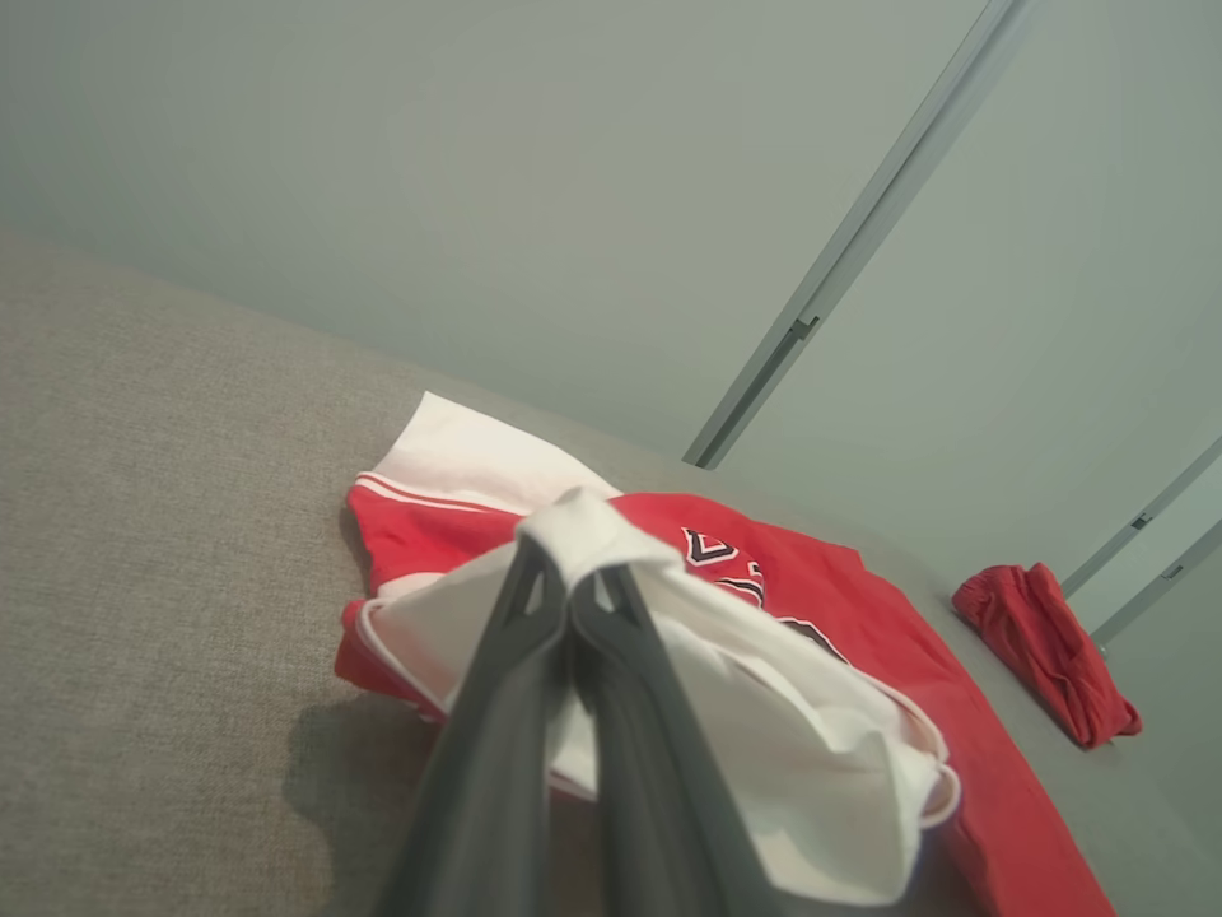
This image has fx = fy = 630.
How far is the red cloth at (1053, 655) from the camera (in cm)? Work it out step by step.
Physical span ≈ 6.0 cm
Edge pixels: (1023, 683), (1082, 629)
Span in pixels = √((1082 - 1023)² + (683 - 629)²) = 80 px
Depth = focal length × physical span / span in pixels = 630 × 6.0 / 80 = 47.2 cm
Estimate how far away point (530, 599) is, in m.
0.088
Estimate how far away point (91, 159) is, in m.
0.551
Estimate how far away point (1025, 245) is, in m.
0.816
